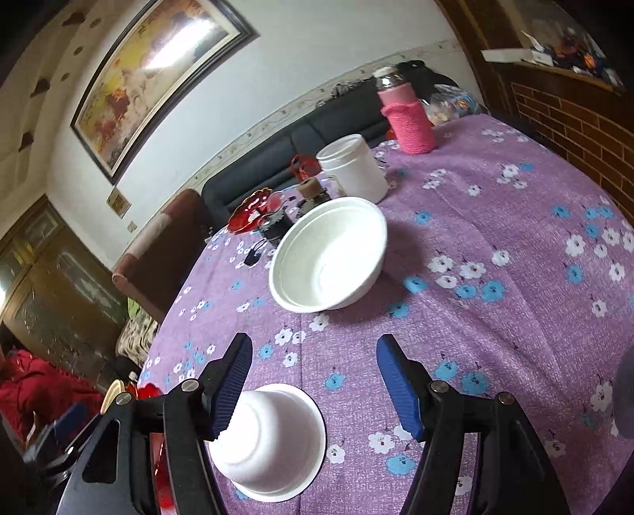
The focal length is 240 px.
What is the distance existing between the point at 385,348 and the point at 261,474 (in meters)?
0.15

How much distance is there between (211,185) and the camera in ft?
5.18

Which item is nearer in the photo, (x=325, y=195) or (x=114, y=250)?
(x=325, y=195)

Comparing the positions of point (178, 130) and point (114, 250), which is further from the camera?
point (114, 250)

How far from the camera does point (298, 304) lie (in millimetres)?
259

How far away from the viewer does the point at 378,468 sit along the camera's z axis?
13.8cm

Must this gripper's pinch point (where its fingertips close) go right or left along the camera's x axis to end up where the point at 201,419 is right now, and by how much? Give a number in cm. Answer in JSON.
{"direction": "left", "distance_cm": 3.8}

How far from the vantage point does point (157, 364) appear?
0.41m

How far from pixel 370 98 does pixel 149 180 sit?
191.6 cm

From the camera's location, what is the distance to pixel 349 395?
0.20 metres

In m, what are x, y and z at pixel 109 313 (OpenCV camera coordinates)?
(-2.709, 0.529, 2.354)

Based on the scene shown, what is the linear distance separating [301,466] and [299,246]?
259 mm

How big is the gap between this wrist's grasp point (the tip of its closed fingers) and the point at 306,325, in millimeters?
156

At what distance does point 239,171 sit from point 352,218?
1420 millimetres

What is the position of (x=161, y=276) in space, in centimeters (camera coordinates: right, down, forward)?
(-96.2, 1.7, 133.0)

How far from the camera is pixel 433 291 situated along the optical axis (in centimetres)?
21.5

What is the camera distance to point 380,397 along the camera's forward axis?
181 millimetres

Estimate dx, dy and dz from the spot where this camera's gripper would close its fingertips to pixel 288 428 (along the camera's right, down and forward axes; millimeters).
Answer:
(-21, 92, 43)

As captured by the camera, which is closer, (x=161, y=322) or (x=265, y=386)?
(x=265, y=386)

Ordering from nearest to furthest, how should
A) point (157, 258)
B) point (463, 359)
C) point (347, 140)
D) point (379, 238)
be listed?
point (463, 359), point (379, 238), point (347, 140), point (157, 258)

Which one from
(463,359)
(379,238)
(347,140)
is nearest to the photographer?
(463,359)

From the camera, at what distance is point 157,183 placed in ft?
5.73

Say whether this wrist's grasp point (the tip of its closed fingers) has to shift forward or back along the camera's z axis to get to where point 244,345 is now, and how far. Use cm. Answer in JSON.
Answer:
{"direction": "back", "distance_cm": 2.2}

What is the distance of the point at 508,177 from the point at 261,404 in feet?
1.33

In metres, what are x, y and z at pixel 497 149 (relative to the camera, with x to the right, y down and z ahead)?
(0.310, -0.208, 0.281)

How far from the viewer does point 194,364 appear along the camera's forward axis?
1.162ft

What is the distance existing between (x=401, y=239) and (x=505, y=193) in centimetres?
16.2
